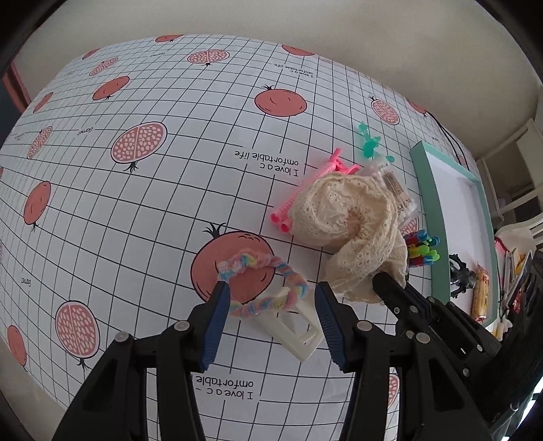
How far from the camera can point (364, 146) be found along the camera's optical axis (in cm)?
22.8

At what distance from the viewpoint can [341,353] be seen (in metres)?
0.07

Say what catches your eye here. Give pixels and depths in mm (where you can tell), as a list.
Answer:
- white hair clip [295,329]
- pastel braided hair tie [257,288]
- grid-print tablecloth [142,210]: 166 mm

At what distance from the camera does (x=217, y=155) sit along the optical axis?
195mm

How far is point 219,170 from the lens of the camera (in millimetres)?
191

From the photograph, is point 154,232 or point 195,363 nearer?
point 195,363

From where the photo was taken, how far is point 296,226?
14.9 cm

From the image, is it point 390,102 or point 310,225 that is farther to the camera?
point 390,102

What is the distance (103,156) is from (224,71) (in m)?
0.21

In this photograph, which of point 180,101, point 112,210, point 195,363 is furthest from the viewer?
point 180,101

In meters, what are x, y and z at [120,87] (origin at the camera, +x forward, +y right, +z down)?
(0.205, -0.240, -0.234)

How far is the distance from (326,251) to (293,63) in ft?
1.07

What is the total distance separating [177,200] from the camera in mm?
175

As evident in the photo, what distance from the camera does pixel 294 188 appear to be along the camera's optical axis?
0.20 metres

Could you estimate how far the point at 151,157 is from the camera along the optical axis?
0.18 metres

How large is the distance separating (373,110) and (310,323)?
33.5 centimetres

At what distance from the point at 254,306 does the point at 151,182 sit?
150 mm

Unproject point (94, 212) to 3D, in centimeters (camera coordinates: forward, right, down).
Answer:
(15.5, -17.9, -2.1)
